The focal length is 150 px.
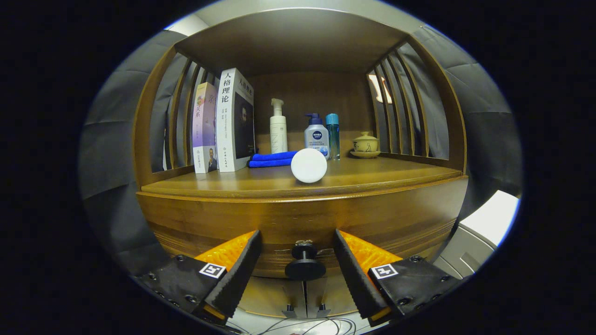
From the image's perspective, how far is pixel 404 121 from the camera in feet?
1.013

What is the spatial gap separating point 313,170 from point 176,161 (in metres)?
0.295

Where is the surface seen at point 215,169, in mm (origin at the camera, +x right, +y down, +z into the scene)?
(-198, -11, 313)

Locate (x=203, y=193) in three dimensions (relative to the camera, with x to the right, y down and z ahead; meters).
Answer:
(-0.107, 0.025, 0.141)

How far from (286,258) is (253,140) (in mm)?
357

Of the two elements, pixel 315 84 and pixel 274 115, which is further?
pixel 315 84

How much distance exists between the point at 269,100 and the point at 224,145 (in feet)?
0.951

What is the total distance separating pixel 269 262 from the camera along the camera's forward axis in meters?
0.145

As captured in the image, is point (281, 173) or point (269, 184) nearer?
point (269, 184)

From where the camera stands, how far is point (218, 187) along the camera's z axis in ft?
0.508

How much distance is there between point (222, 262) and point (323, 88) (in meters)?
0.569

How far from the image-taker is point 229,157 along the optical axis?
270 millimetres

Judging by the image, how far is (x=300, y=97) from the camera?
1.485 feet

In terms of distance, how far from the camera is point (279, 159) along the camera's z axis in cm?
31.8

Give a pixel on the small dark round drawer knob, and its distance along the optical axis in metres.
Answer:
(305, 266), 0.098 metres

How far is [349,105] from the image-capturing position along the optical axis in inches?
18.16

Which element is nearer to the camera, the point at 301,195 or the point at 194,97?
the point at 301,195

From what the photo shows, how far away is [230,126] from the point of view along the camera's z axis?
10.18 inches
